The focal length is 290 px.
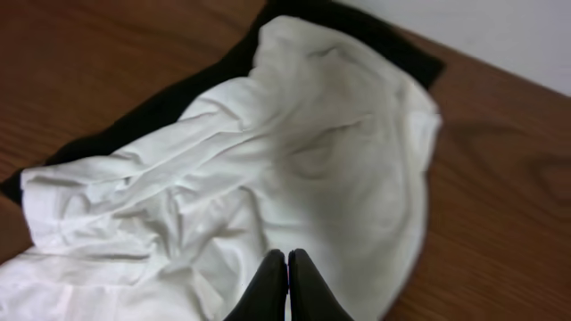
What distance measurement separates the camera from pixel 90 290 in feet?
0.77

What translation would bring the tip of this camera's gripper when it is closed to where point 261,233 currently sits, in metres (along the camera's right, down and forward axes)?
(-0.021, 0.028, 0.152)

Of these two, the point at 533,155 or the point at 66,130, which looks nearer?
the point at 66,130

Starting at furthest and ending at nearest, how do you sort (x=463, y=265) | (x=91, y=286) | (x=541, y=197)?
(x=541, y=197)
(x=463, y=265)
(x=91, y=286)

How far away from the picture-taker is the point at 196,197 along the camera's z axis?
9.99 inches

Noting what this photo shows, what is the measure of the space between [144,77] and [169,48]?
43 mm

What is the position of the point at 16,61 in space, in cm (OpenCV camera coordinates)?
(-28.7, -10.5, 30.4)

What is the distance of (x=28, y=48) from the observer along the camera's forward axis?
1.012 ft

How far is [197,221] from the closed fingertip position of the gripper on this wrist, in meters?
0.17

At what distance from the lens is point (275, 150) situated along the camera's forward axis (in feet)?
0.89

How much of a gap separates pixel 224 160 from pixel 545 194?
0.34m

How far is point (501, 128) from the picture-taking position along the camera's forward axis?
320 millimetres

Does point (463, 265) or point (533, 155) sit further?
point (533, 155)

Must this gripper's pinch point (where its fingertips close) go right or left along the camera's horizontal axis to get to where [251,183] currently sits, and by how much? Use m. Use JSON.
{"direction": "left", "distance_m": 0.032}

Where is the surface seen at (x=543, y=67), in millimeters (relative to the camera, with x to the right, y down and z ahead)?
(281, -103, 315)

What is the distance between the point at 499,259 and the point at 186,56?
15.27 inches

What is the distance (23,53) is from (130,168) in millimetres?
193

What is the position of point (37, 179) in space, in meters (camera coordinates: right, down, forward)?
(-0.210, 0.016, 0.241)

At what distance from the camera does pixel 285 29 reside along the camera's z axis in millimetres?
306

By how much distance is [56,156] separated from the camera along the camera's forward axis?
0.912 feet

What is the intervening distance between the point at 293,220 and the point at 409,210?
4.48 inches

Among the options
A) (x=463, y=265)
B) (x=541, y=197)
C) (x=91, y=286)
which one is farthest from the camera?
(x=541, y=197)

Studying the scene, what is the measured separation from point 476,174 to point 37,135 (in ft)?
1.49

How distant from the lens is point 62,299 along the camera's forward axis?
23.8cm

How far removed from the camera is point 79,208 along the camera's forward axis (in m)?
0.24

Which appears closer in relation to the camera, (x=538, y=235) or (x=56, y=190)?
(x=56, y=190)

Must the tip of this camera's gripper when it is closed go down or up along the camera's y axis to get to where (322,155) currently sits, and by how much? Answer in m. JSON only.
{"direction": "up", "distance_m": 0.039}
